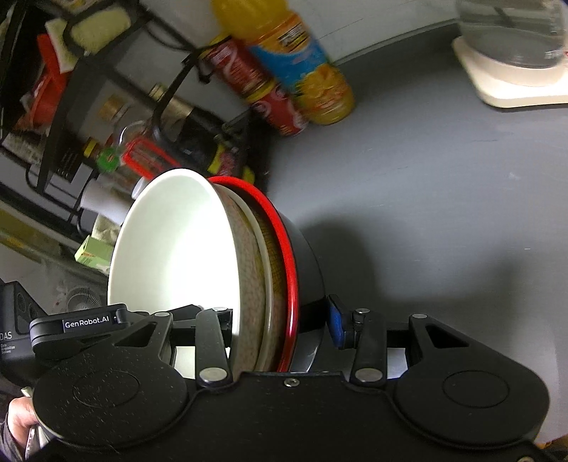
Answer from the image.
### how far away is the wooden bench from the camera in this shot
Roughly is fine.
This image doesn't seem to have a wooden bench in it.

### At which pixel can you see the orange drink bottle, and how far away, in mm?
(302, 60), 261 mm

